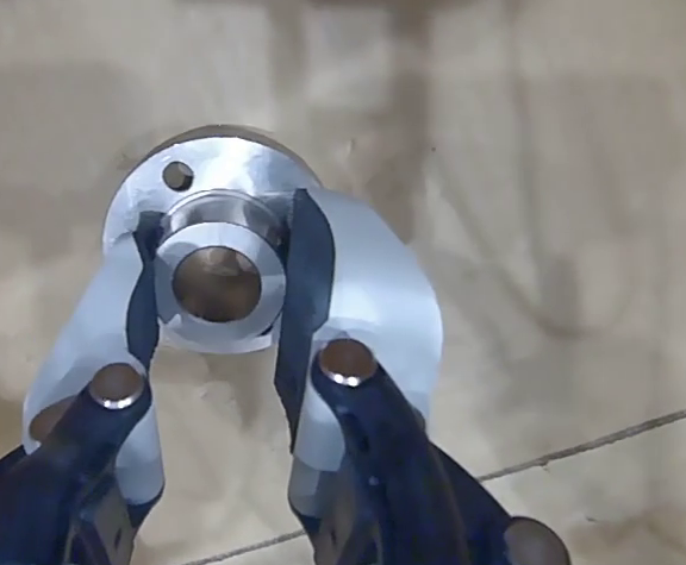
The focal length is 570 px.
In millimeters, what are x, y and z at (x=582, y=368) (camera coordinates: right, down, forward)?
(60, 23, 163)

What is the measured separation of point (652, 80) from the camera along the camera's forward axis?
12.8 centimetres

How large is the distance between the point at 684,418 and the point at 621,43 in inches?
4.01

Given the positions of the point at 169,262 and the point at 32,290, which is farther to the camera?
the point at 32,290

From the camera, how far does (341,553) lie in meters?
0.078

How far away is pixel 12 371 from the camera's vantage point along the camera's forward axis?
0.159 metres

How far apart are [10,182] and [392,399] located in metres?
0.110

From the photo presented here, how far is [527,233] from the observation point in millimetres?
145

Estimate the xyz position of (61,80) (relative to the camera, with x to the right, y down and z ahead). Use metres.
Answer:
(-0.066, -0.045, 0.121)

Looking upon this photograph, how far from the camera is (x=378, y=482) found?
0.074 m

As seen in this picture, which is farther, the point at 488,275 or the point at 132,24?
the point at 488,275

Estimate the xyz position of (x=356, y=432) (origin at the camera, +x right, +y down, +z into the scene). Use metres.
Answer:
(0.001, 0.020, 0.079)

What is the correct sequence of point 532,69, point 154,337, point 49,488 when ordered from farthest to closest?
point 532,69 > point 154,337 > point 49,488

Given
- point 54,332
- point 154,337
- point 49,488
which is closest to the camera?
point 49,488

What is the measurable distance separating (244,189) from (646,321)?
10.5 centimetres

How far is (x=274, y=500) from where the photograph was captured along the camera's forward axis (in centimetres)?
18.2

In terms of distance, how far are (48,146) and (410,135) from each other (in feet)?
0.284

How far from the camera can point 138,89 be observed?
0.123 m

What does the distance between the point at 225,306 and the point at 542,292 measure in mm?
79

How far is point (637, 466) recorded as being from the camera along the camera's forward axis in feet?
0.581

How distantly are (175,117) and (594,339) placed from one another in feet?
0.388

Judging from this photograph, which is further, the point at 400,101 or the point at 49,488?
the point at 400,101

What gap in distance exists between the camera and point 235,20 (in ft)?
0.385
